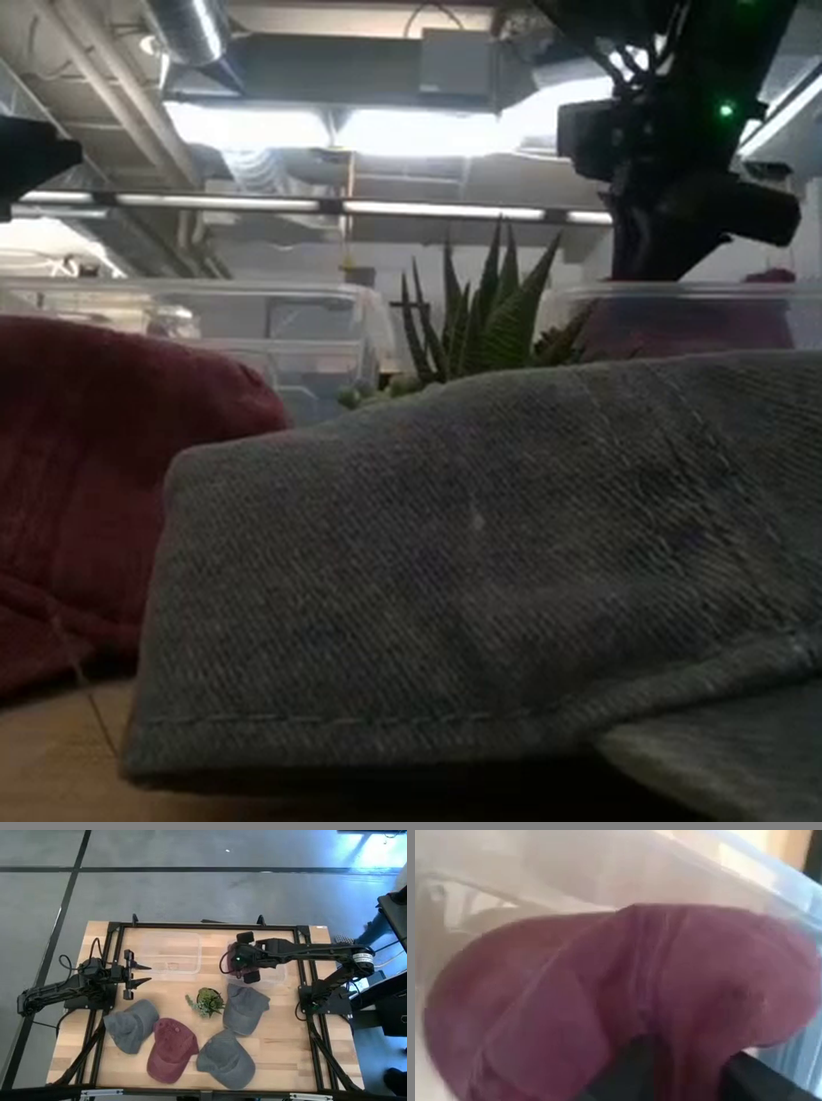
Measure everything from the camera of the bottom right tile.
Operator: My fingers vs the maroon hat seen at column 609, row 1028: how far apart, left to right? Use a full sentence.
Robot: The off-center distance of the maroon hat seen at column 609, row 1028 from the gripper centerline is 1.7 centimetres left.
